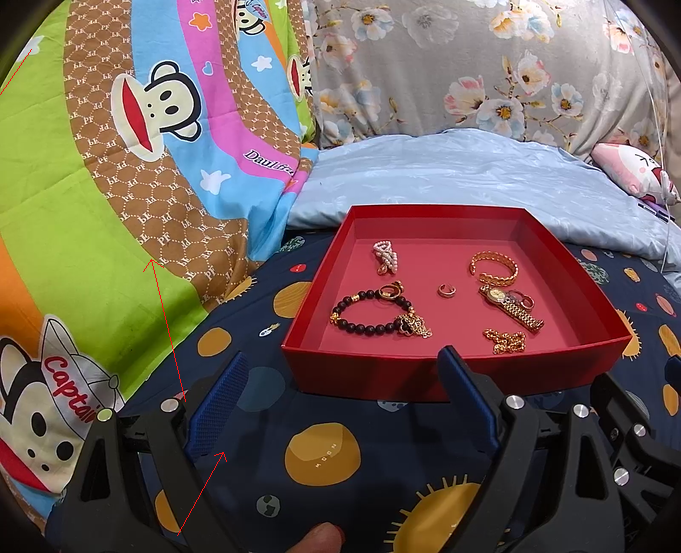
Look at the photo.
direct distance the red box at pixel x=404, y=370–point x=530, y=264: 23.9cm
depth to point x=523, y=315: 18.8cm
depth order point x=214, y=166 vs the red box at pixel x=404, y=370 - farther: point x=214, y=166
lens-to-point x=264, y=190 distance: 38.7cm
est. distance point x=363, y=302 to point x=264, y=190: 25.8cm
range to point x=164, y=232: 25.8cm
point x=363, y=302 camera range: 24.2cm
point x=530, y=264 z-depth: 25.5cm
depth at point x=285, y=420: 15.1cm
